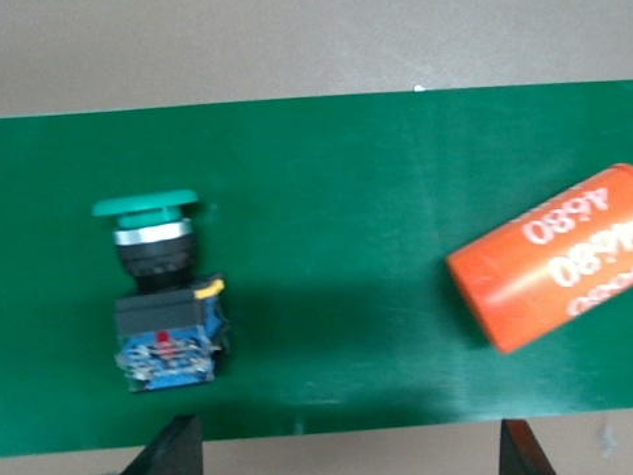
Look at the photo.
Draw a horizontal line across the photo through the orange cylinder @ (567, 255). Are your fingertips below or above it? Below.
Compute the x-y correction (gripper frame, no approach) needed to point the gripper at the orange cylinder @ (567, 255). Right by 8.0 cm, up by 5.2 cm.
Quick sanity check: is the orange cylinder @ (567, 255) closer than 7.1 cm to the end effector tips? No.
